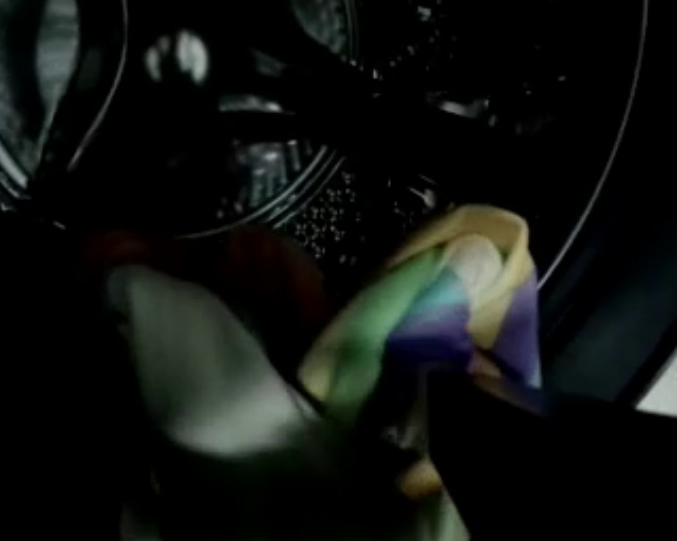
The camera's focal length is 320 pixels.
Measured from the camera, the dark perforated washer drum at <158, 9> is 25.6 cm away.
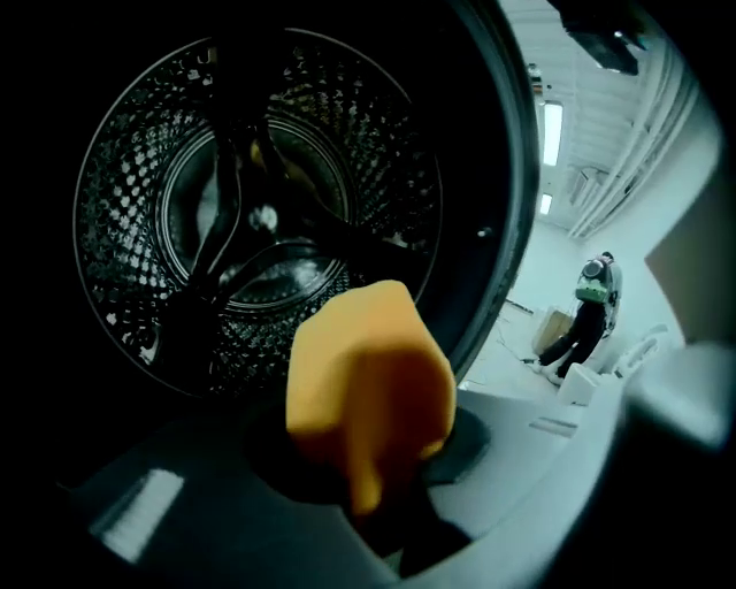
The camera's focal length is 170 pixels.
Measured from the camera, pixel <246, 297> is 43.6 cm away.
